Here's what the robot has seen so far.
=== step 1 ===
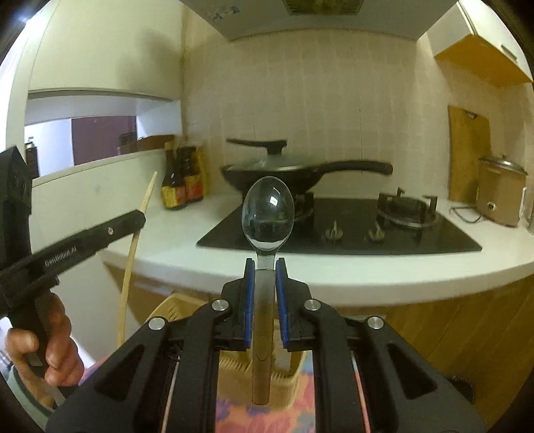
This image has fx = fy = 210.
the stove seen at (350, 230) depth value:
47.4cm
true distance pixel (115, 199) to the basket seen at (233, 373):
64.5cm
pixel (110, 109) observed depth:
63.4cm
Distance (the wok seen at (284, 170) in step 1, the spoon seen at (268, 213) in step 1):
33.9cm
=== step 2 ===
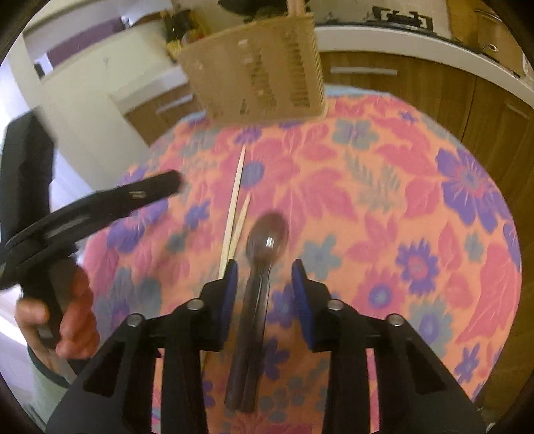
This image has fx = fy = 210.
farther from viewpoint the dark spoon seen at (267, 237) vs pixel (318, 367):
The dark spoon seen at (267, 237)
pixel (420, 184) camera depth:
15.5cm
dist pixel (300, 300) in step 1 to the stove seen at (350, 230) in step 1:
43.4cm
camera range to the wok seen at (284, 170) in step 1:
45.1cm
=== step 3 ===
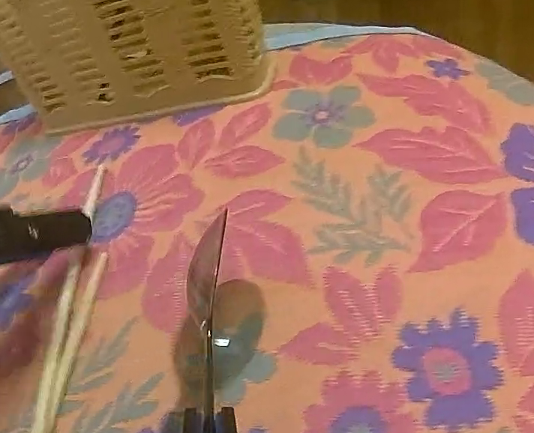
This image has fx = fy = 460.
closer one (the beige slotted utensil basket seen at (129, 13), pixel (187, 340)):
Pixel (187, 340)
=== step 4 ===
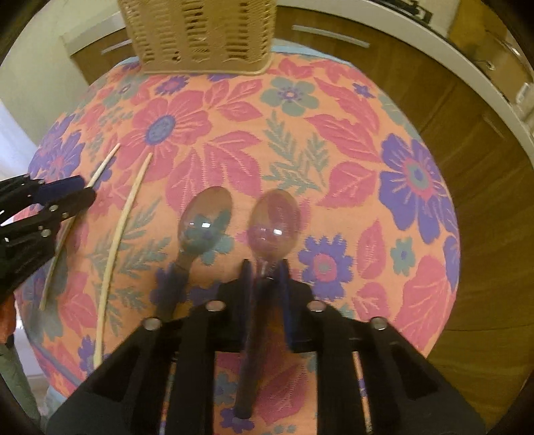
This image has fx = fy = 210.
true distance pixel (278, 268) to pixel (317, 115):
14.5cm
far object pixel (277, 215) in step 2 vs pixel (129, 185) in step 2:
Pixel (277, 215) in step 2
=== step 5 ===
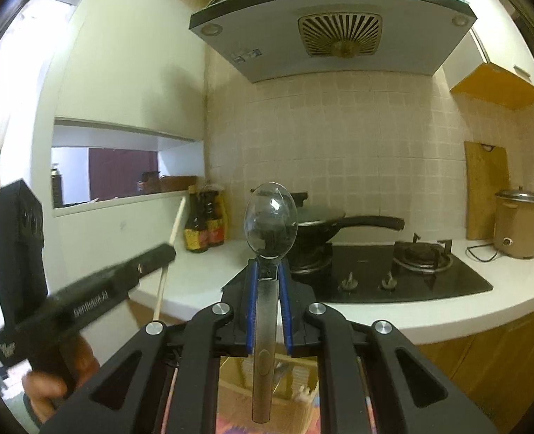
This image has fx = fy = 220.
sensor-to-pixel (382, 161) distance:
78.3cm
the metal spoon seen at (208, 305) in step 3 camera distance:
18.0cm
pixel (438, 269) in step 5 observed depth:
45.3cm
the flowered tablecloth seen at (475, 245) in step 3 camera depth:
18.1cm
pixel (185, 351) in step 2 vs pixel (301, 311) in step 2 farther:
Pixel (301, 311) in step 2
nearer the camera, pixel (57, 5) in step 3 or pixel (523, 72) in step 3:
Pixel (57, 5) in step 3
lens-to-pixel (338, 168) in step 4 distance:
15.5cm
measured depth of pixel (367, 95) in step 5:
74.6cm
